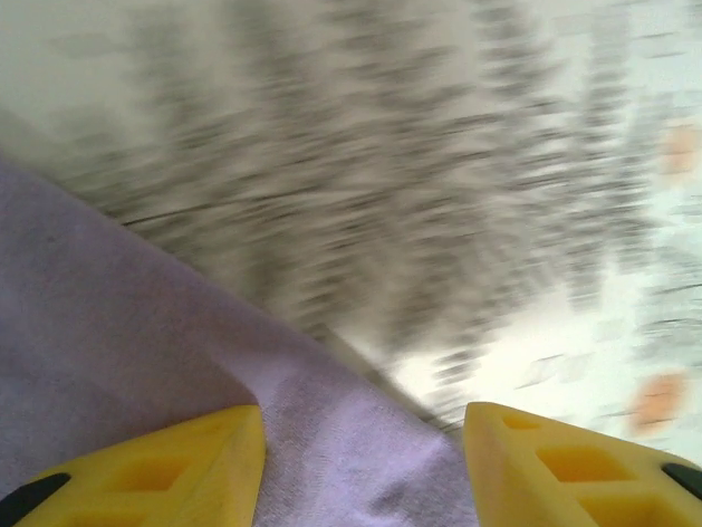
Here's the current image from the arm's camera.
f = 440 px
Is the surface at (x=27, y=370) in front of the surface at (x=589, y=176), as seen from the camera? Yes
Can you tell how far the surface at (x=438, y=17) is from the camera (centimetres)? 8.8 cm
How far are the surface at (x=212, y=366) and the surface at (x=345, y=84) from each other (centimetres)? 6.1 cm
